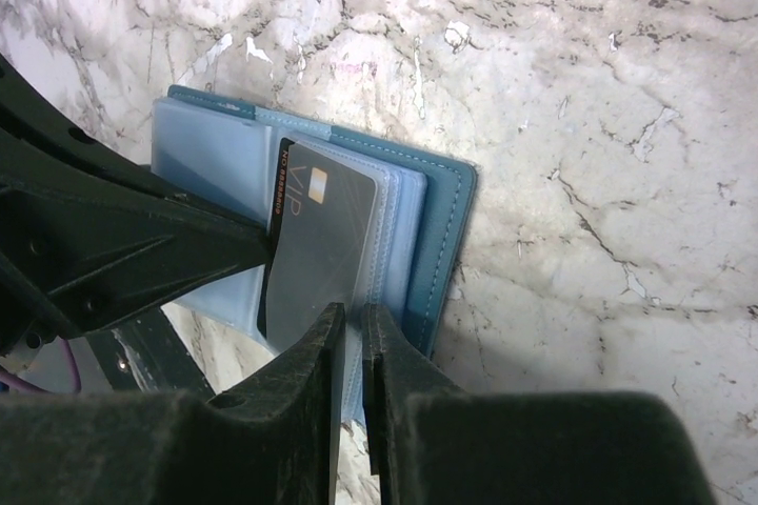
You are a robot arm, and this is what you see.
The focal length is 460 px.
(1) Fingertips to the black VIP card, what's the distance, in cm? Roughly is fine.
Solution: 4
